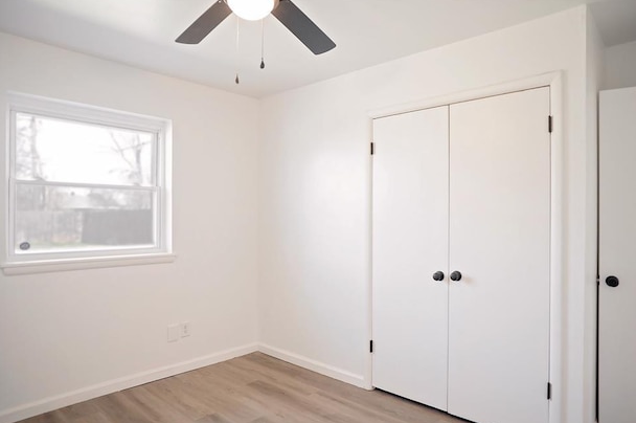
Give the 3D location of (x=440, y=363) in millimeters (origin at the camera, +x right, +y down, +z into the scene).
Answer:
(839, 1040, 2695)

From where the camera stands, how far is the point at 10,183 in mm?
2641

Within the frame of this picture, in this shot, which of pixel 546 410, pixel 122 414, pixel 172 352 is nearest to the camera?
pixel 546 410

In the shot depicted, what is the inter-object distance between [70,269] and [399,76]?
275 centimetres

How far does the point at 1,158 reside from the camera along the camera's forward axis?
2.55m

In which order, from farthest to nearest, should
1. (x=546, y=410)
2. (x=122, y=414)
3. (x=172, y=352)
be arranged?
1. (x=172, y=352)
2. (x=122, y=414)
3. (x=546, y=410)

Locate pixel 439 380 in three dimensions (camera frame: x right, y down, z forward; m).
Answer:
(0.83, 1.16, 2.70)

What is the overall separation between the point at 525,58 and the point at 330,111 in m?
1.53

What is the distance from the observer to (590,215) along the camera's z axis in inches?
90.4

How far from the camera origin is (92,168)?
307 cm

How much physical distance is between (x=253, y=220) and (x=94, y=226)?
4.71 ft

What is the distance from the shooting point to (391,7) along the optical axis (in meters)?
2.20

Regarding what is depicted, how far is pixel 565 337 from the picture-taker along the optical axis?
2210 mm

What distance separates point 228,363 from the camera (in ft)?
11.8

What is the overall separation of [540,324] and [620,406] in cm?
73

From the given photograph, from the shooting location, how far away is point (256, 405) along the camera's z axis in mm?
2804

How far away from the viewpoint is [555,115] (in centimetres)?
225

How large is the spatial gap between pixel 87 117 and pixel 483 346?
128 inches

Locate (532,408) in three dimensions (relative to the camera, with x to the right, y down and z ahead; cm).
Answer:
(126, 115, 230)

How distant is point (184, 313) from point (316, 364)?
1232 millimetres

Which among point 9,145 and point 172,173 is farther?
point 172,173

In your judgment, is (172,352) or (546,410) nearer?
(546,410)

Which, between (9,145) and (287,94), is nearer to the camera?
(9,145)
